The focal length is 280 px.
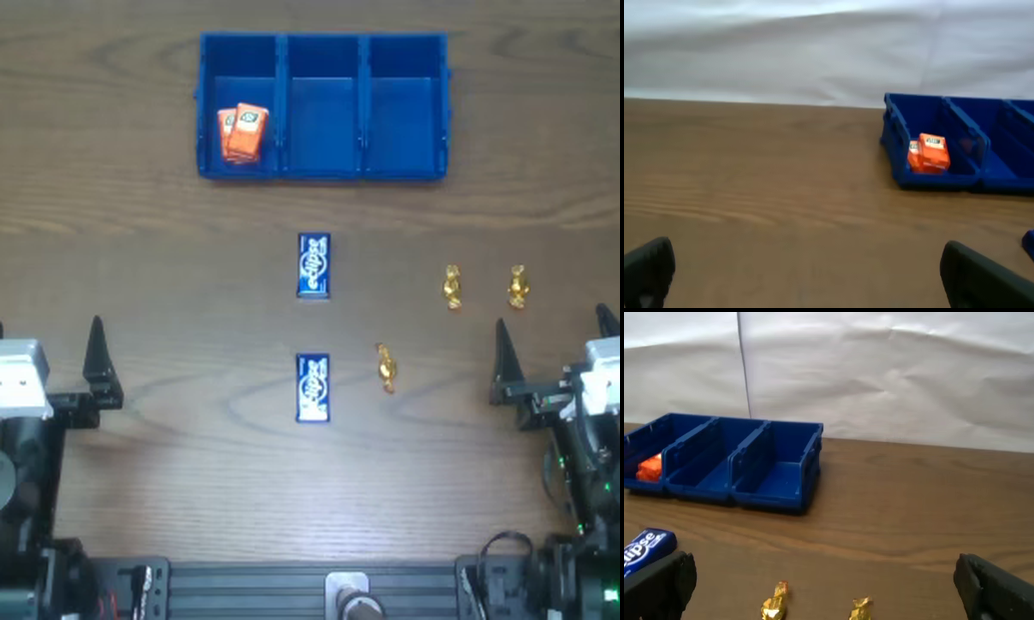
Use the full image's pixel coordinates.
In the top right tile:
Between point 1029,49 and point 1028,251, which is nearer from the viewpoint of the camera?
point 1028,251

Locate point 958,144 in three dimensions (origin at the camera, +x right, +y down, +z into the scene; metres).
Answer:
(0.179, -0.012, 0.405)

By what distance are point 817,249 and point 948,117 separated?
0.285 meters

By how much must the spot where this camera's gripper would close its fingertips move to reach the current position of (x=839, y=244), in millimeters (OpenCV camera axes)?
(19, 62, 206)

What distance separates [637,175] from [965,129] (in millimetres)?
457

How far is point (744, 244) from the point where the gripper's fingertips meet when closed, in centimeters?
21.6

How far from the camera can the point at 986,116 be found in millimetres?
485

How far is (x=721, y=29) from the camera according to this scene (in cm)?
49.4

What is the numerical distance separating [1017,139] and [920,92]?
0.664 feet

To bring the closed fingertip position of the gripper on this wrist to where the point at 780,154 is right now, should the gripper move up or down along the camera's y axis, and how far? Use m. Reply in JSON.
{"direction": "up", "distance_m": 0.035}

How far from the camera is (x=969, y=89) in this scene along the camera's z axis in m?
0.583

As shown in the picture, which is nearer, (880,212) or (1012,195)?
(880,212)

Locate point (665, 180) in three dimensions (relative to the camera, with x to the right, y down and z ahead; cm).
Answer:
(-22.5, 3.7, 35.9)

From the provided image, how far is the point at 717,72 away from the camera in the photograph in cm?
53.8

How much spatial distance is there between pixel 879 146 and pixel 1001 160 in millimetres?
189

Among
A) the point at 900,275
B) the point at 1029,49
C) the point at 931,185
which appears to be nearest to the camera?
the point at 900,275

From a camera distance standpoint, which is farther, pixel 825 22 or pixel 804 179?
pixel 825 22

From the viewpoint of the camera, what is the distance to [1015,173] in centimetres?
43.3

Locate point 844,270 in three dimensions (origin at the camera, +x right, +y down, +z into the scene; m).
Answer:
(0.014, 0.115, 0.276)

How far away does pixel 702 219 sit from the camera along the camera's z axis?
0.311 metres

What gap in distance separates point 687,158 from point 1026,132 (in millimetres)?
497

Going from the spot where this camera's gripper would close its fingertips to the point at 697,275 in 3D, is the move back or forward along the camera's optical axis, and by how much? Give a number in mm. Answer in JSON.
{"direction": "forward", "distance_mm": 156}

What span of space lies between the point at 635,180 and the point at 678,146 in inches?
3.70

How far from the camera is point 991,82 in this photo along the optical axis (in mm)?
577

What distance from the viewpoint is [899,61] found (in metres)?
0.543

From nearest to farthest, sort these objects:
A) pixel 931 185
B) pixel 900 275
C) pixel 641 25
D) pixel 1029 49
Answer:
pixel 900 275
pixel 931 185
pixel 641 25
pixel 1029 49

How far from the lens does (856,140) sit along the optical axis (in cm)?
49.4
